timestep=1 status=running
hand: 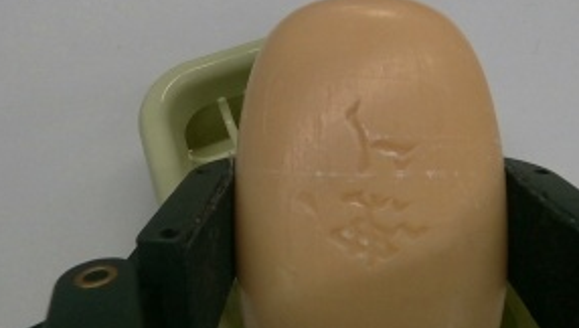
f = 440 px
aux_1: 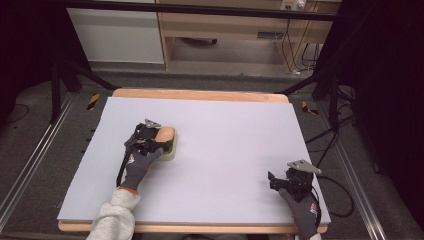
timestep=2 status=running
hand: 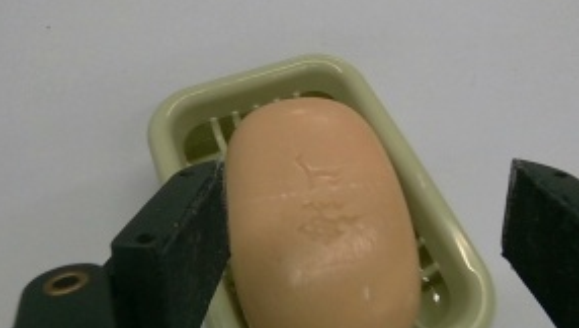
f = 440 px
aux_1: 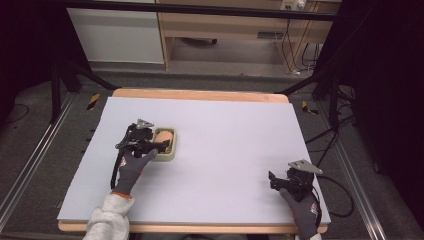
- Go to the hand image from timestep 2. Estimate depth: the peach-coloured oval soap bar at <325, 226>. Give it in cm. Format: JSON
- {"value_cm": 12.1}
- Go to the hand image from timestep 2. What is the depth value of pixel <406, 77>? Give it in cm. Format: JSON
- {"value_cm": 21.2}
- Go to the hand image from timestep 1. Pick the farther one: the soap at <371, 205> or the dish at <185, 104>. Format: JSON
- {"value": "dish"}
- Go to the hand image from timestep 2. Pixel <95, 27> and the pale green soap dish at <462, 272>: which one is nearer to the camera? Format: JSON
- {"value": "pale green soap dish at <462, 272>"}
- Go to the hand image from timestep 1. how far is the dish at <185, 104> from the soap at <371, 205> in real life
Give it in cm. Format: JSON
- {"value_cm": 8.3}
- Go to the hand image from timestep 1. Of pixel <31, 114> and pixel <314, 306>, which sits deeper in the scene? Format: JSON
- {"value": "pixel <31, 114>"}
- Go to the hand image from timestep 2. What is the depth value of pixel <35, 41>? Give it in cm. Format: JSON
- {"value_cm": 21.8}
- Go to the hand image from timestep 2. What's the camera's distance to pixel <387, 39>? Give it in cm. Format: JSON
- {"value_cm": 22.5}
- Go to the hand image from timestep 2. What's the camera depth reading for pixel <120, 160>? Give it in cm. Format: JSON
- {"value_cm": 18.5}
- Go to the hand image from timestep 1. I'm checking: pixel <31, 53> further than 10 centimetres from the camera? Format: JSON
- {"value": true}
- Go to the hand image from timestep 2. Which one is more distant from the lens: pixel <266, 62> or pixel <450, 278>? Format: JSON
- {"value": "pixel <266, 62>"}
